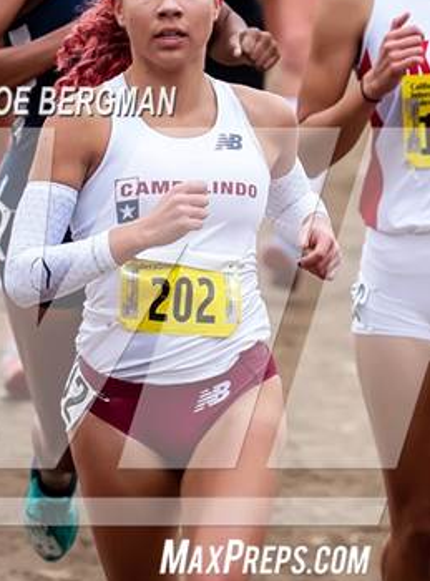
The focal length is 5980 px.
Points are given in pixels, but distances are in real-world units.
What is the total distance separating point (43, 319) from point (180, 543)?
10.0ft

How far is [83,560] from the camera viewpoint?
59.9ft

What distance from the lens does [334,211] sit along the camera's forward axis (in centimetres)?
2715

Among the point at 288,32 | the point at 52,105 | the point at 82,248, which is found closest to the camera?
the point at 82,248

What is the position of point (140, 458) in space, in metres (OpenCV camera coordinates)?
(-0.15, 0.34, 12.05)

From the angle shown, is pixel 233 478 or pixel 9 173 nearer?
pixel 233 478

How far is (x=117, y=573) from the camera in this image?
12.2 m

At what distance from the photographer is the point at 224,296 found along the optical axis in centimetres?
1207

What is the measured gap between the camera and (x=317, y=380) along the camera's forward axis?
2245 cm

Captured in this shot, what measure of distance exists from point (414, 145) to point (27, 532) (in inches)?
115

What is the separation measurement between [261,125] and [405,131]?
154cm

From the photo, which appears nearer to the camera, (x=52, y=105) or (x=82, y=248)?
(x=82, y=248)

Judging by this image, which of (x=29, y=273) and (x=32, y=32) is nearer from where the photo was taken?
(x=29, y=273)

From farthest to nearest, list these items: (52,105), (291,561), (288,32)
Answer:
(288,32) → (291,561) → (52,105)

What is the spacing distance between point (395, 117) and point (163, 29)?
1973mm

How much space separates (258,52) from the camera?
13.0 meters

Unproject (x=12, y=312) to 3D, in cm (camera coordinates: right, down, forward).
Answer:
(-52, 6, 1541)

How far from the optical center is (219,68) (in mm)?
15421

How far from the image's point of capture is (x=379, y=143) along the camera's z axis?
553 inches

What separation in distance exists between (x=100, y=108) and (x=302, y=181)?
0.62 m

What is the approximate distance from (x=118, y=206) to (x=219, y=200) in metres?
0.21

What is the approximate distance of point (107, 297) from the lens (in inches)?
484

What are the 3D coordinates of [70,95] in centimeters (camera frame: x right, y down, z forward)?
(-30, -41, 1242)
